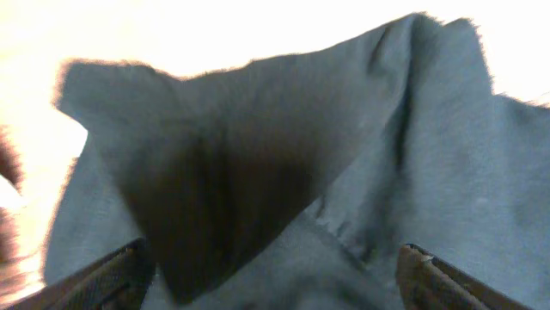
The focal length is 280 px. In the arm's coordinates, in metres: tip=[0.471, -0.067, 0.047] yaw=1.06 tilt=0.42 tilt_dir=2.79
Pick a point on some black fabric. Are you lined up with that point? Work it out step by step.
Black fabric: at (362, 129)
Where the gripper would land: (280, 217)
Offset right in the image ≈ 0.042 m
Offset up in the image ≈ 0.045 m
Image right, in the arm's axes = (cos(yaw), sin(yaw)) = (cos(1.06), sin(1.06)) = (0.489, 0.872)
Image up, in the arm's axes = (-sin(yaw), cos(yaw)) = (-0.872, 0.489)
Move = offset right × image right + offset up × image up = 0.042 × (0.489, 0.872) + 0.045 × (-0.872, 0.489) = (-0.019, 0.059) m
Target = tip + move = (0.471, -0.067) + (-0.019, 0.059) = (0.452, -0.008) m
Length of the move = √((-0.019)² + 0.059²) = 0.062 m
Lined up (within 0.02 m)? 0.062 ≥ 0.02, so no
